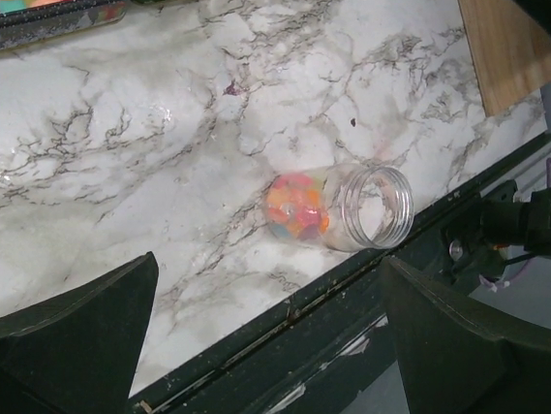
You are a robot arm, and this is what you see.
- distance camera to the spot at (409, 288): 0.115 m
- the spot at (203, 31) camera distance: 0.342 m
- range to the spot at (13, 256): 0.269 m
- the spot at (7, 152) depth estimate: 0.268 m
